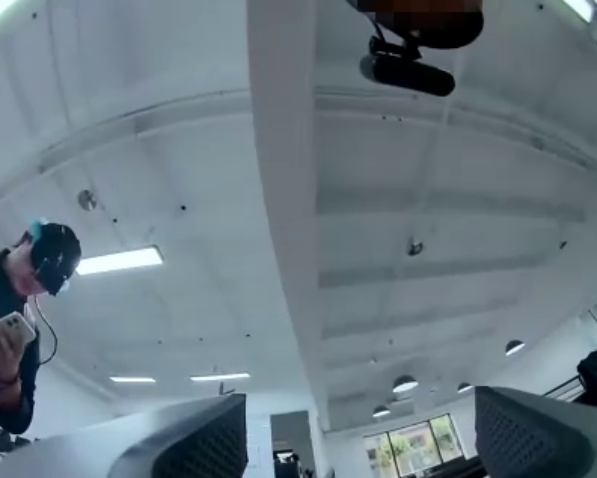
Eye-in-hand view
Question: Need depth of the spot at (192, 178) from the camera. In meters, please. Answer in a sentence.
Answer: Relative to the camera, the spot at (192, 178) sits at a depth of 2.641 meters.

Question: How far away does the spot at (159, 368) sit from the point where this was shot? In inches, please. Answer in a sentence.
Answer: Seen from the camera, the spot at (159, 368) lies at a depth of 193.1 inches.

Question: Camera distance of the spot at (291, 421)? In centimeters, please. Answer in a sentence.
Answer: The range from the camera to the spot at (291, 421) is 428.0 centimeters.

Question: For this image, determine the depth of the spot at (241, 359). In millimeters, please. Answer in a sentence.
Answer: Measured from the camera, the spot at (241, 359) is 5129 millimeters away.

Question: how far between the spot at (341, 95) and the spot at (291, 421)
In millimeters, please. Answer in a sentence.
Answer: The spot at (341, 95) and the spot at (291, 421) are 5910 millimeters apart.

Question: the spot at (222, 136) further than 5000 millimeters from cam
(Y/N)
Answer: N

